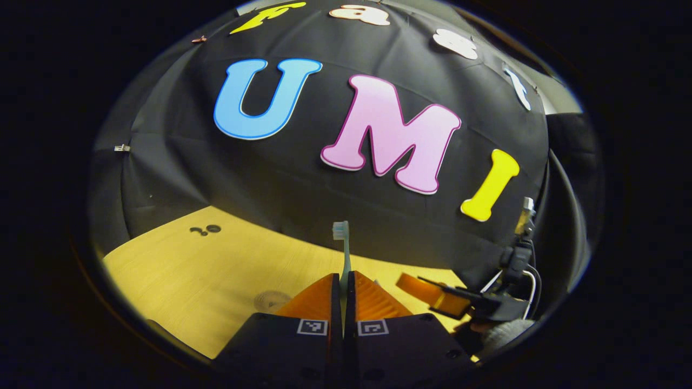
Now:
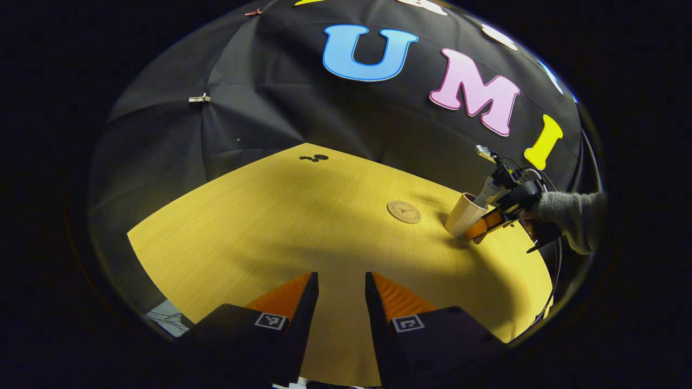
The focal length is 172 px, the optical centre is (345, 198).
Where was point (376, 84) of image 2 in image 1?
[261, 143]
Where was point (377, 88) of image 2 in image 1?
[263, 148]
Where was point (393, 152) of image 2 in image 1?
[288, 223]
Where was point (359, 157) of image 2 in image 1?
[259, 226]
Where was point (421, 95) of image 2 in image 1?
[312, 154]
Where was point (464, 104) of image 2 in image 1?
[370, 159]
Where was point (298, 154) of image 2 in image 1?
[190, 225]
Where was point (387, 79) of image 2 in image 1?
[271, 135]
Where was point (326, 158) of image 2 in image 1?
[219, 229]
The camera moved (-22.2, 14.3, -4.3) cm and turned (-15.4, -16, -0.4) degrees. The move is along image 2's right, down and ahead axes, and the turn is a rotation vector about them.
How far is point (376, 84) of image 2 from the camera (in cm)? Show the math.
In image 1: (261, 143)
Lens distortion: too large to triangulate
Depth: about 46.3 cm
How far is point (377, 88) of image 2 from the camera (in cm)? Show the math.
In image 1: (263, 148)
Lens distortion: too large to triangulate
Depth: about 47.4 cm
